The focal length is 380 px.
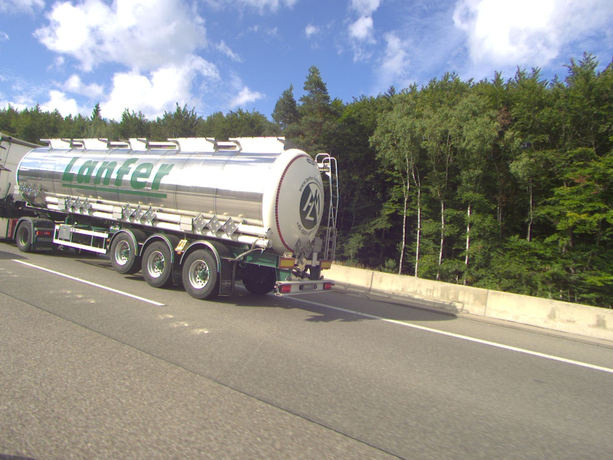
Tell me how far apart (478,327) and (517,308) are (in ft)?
7.03

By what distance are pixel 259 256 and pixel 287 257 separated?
4.77 feet

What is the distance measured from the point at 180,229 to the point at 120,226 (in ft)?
14.2

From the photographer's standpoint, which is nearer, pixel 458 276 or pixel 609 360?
pixel 609 360

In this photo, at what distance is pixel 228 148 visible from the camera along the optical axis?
9.04 metres

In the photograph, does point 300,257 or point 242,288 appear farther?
point 300,257

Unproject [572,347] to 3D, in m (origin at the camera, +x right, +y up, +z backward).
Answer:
(5.88, -2.51, -8.52)

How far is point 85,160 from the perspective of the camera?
421 inches

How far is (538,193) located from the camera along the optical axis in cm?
2969

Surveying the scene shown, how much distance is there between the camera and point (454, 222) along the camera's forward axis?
1257 inches

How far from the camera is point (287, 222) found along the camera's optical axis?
7376 millimetres

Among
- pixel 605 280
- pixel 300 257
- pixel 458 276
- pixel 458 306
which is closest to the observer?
pixel 300 257

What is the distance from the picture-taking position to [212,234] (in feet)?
26.6

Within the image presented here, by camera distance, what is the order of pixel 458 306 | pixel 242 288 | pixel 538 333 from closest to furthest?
1. pixel 242 288
2. pixel 538 333
3. pixel 458 306

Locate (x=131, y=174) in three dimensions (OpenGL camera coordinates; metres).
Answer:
(-4.52, 1.38, -9.68)

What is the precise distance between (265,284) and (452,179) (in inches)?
1048

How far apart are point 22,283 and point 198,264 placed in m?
3.32

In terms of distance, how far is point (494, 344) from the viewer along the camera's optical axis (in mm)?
7676

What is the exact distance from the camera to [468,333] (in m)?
8.56

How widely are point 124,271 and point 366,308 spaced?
6.97m

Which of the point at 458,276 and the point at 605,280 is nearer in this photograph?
the point at 605,280

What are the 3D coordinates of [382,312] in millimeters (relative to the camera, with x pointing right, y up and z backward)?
(1962, -2061, -9799)

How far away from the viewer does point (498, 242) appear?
2937 cm
